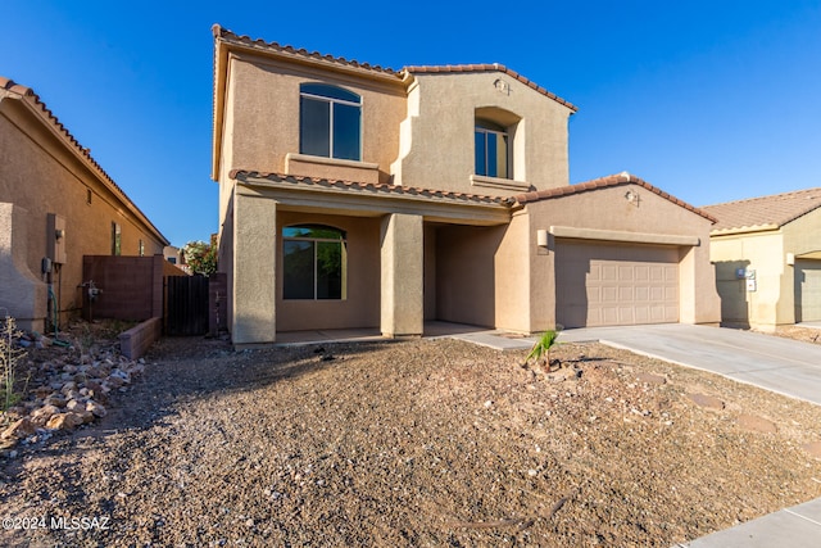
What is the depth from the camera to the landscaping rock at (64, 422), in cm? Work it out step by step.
Opposite edges: (45, 425), (82, 420)
Real size across the view ≈ 36.2 cm
Size in the image = sqrt((82 - 45)^2 + (425 - 420)^2) = 37 px
Focal length ≈ 430 px
Distance from the camera = focal length * real size / size in the image = 430 * 36.2 / 37 = 420.7 cm
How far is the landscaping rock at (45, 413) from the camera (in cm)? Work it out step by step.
Opposite edges: (32, 422), (53, 405)
Real size across the view ≈ 26.7 cm
Size in the image = sqrt((53 - 32)^2 + (422 - 405)^2) = 27 px
Distance from the camera = focal length * real size / size in the image = 430 * 26.7 / 27 = 425.2 cm
